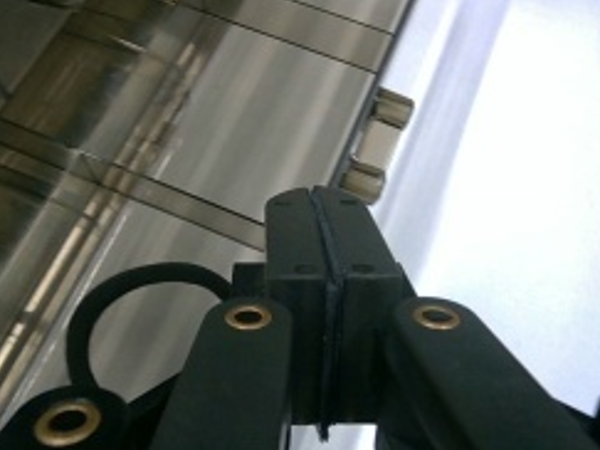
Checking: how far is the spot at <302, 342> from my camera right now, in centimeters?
That's 8.2 centimeters.

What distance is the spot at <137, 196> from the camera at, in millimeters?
193 millimeters from the camera.

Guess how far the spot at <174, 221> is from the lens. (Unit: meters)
Maybe 0.189 meters.

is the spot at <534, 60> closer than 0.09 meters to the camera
Nope

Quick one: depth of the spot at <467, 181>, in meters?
0.196 meters, roughly.

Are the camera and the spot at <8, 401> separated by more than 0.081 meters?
Yep

